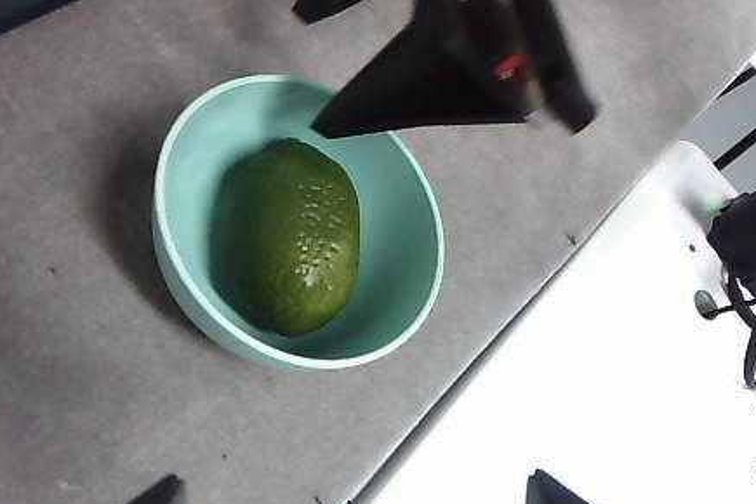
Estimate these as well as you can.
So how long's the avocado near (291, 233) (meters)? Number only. 0.080
